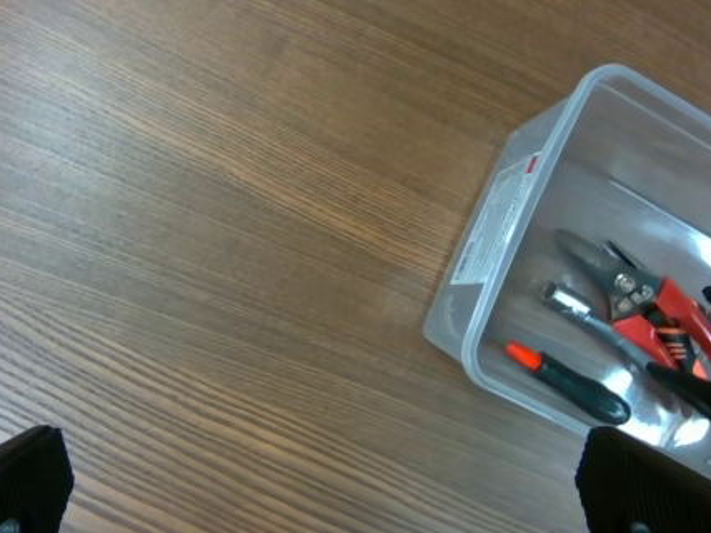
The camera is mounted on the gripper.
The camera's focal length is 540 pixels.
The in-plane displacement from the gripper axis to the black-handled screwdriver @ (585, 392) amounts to 17.3 cm to the right and 16.6 cm down.
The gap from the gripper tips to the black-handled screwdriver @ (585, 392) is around 32.3 cm.
